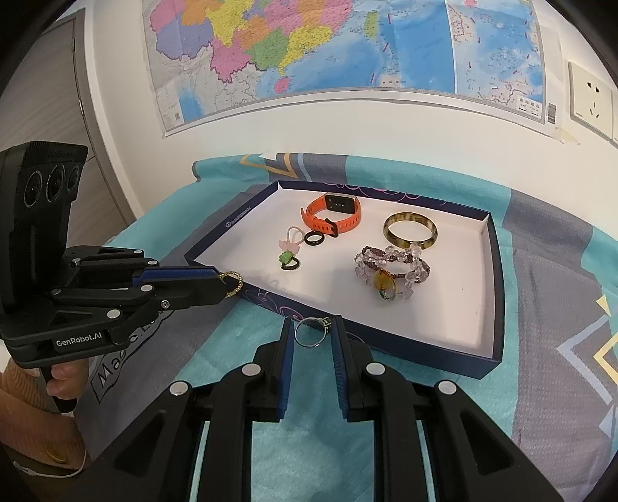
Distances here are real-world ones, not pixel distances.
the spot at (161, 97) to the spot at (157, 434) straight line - 797 mm
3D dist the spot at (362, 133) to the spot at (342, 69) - 108 mm
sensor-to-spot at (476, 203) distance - 260 mm
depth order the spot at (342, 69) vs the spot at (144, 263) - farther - the spot at (342, 69)
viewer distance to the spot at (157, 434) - 47 mm
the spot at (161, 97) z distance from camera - 460 mm
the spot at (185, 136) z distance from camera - 525 mm
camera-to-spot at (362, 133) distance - 314 mm
